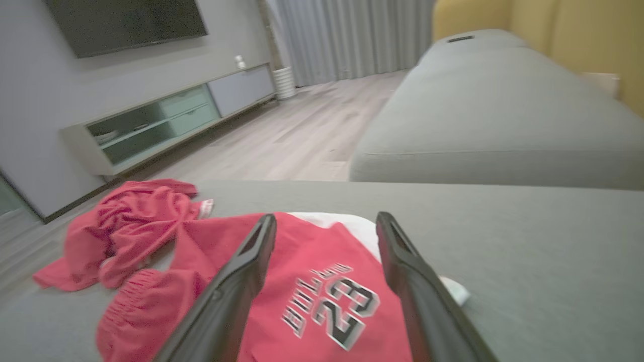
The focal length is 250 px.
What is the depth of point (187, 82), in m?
2.387
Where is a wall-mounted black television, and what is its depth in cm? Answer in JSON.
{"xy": [106, 25], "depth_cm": 171.0}
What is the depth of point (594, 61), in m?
0.669
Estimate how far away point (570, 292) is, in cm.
16.4
